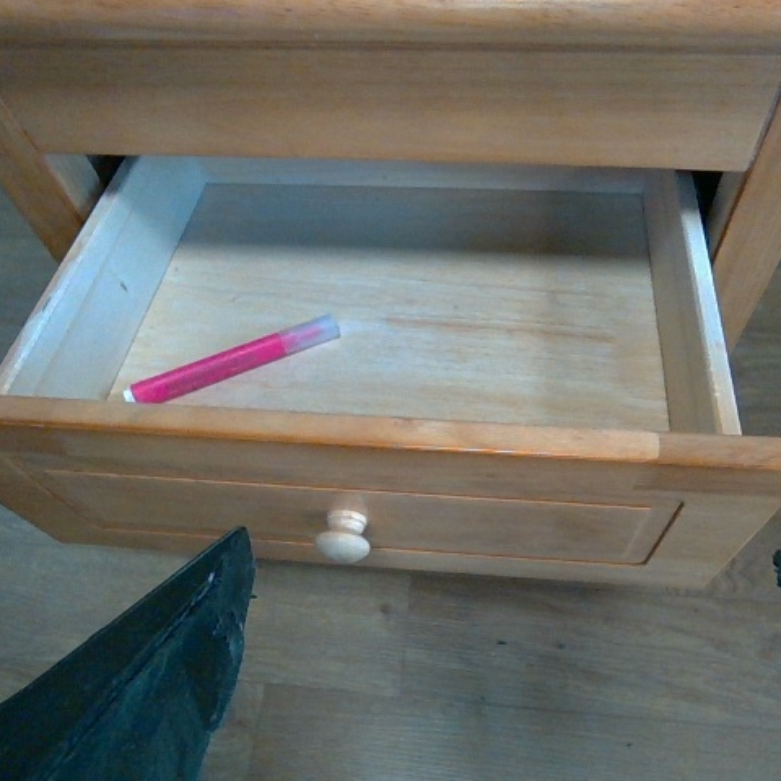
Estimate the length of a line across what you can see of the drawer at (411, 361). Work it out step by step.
True size ≈ 35.0 cm
Edge pixels: (19, 336), (730, 382)
Size in pixels = √((730 − 19)² + (382 − 336)²) = 712 px
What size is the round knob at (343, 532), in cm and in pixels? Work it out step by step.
True size ≈ 2.3 cm
Edge pixels: (343, 510), (343, 562)
Size in pixels = 562 − 510 = 52 px
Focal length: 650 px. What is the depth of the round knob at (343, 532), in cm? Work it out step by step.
Distance = focal length × true size / size in pixels = 650 × 2.3 / 52 = 28.7 cm
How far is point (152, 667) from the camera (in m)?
0.071
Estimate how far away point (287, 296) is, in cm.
42.7
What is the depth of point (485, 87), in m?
0.293
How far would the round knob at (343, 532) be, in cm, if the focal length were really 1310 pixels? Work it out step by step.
Distance = focal length × true size / size in pixels = 1310 × 2.3 / 52 = 57.9 cm
